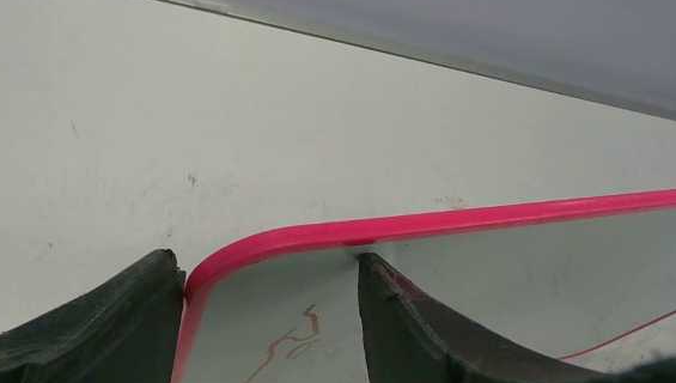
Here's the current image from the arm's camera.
Q1. Camera-to-surface at (96, 214) range?
A1. 42.1 centimeters.

Q2. how much behind the surface at (549, 242) is the surface at (609, 141)
A2. I'd say 55.8 centimeters.

Q3. Which is at a greater distance from the camera, the surface at (60, 10) or the surface at (254, 11)?
A3. I'd go with the surface at (254, 11).

Q4. What is the depth value of the surface at (463, 146)?
A4. The camera is 63.1 centimeters from the surface at (463, 146).

Q5. If you stretched a string from the surface at (609, 141) straight to the surface at (254, 11), how long would it be?
A5. It comes to 50.8 centimeters.

Q6. does the camera sit more than 6 centimeters from the surface at (95, 295)
A6. yep

Q7. Tell me the distance between the surface at (96, 214) and the surface at (95, 295).
A7. Looks like 35.6 centimeters.

